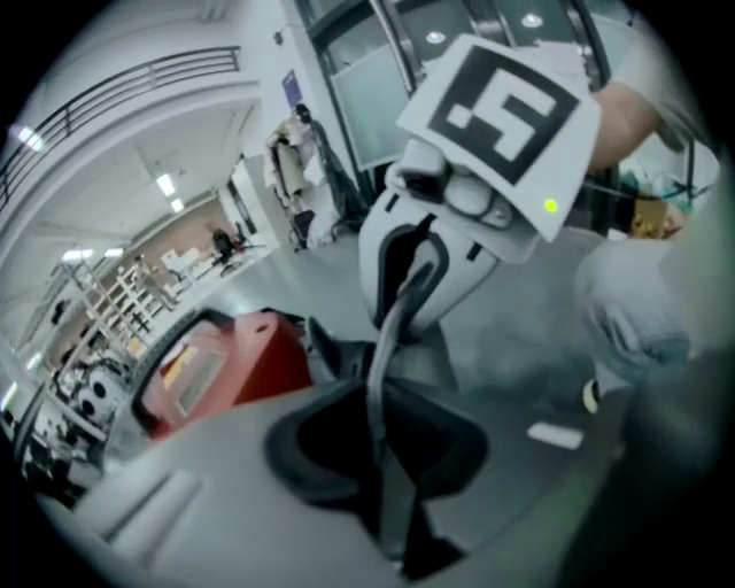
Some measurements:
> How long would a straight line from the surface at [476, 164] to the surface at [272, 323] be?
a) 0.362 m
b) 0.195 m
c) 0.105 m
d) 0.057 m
b) 0.195 m
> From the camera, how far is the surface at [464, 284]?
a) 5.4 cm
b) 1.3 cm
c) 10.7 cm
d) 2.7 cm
c) 10.7 cm
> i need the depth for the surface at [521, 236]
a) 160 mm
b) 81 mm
b) 81 mm
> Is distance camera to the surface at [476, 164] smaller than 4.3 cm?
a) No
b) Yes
a) No
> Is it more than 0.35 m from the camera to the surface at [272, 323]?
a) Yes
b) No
b) No
